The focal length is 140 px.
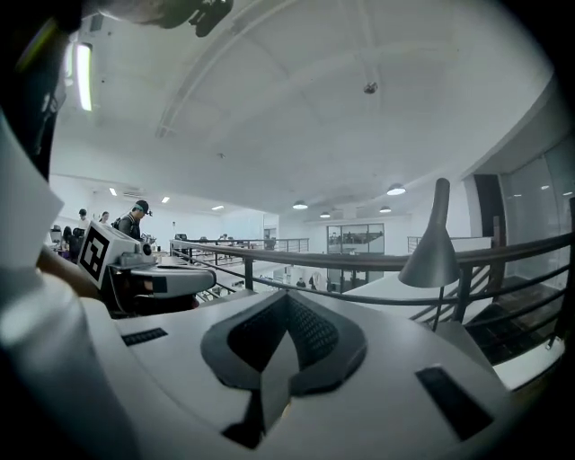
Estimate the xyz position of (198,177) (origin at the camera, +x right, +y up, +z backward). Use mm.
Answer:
(-3017, 1660, -3950)

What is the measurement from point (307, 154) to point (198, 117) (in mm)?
2985

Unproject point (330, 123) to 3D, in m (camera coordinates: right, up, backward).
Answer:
(0.963, 2.372, -2.619)

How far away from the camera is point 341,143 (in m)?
3.22

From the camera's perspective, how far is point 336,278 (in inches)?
318.07

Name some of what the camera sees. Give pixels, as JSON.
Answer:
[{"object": "thin grey packet", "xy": [273, 382]}]

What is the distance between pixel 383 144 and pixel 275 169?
3338mm

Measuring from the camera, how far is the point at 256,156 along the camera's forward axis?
3707 mm

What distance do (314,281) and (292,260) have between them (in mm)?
8244

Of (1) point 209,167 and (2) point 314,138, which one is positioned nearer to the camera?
(2) point 314,138

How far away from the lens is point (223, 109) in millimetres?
2085

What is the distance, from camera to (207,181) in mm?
4221

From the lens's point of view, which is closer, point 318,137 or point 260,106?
point 260,106

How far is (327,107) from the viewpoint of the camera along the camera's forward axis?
86.09 inches

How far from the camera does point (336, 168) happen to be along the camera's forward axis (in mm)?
4336

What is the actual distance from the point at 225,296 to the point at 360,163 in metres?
4.96

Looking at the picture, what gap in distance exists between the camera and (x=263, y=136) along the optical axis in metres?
3.00
